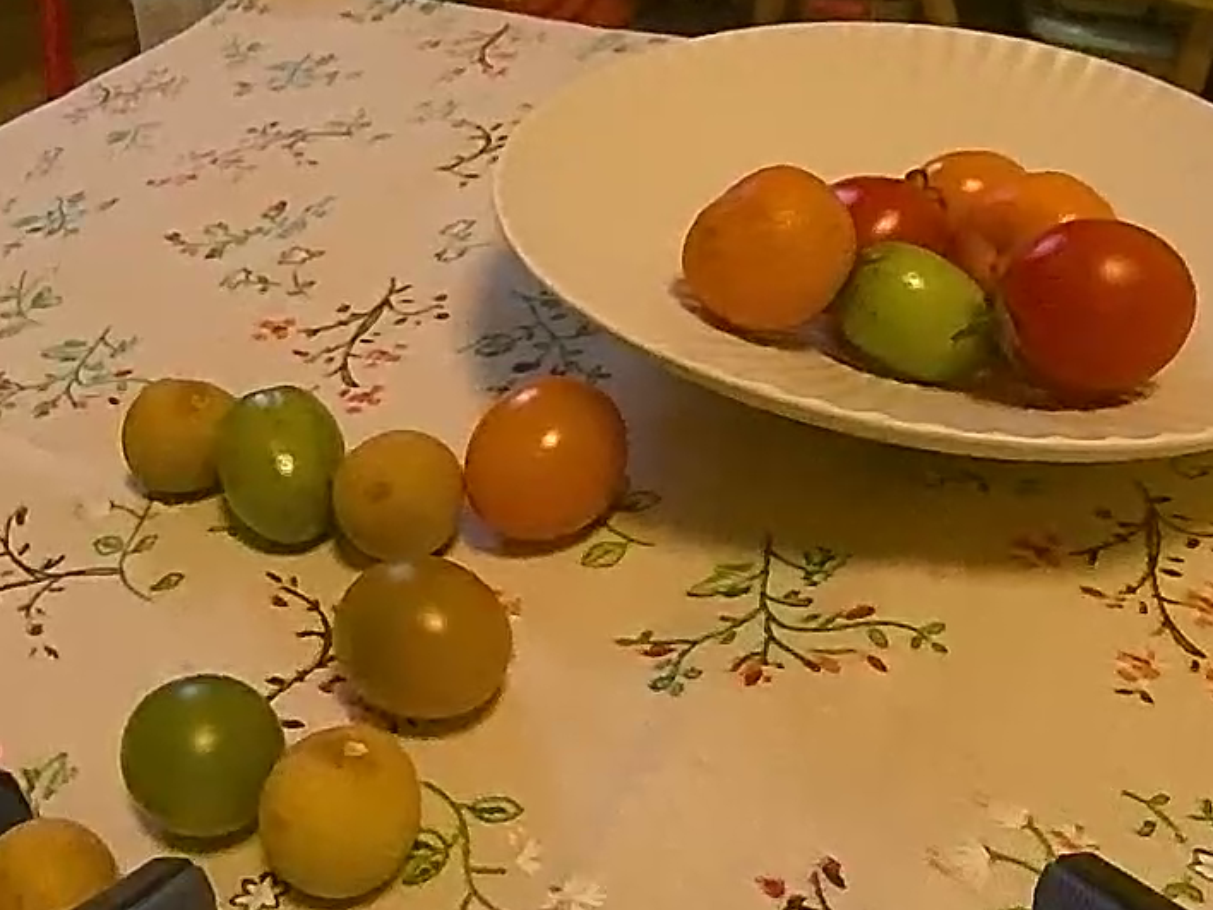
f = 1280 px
**If a plate must go to the left of both the green fruit at pixel (201, 748) and the green tomato at pixel (914, 314) in the image, which one must it go beside, the green tomato at pixel (914, 314) or the green fruit at pixel (201, 748)?**
the green fruit

**If the green tomato at pixel (914, 314) slides right in the image, does the sideways gap between it and the yellow-green round fruit at pixel (343, 801) get smaller?**
no

